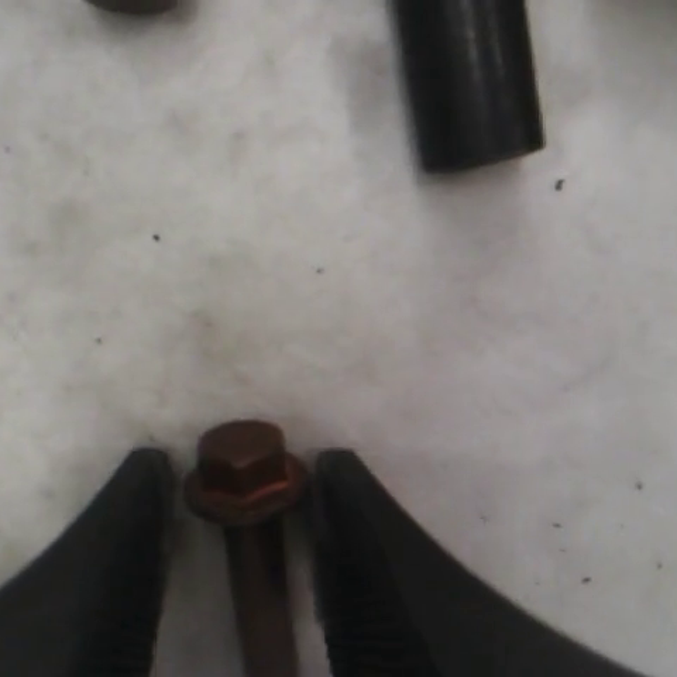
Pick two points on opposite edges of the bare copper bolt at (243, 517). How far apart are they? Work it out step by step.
Actual size ≈ 3.7 cm
Edges: (238, 631), (249, 420)
Apparent size = √((249 - 238)² + (631 - 420)²) = 211 px
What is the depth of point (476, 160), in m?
0.098
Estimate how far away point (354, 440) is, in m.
0.120
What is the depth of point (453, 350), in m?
0.118
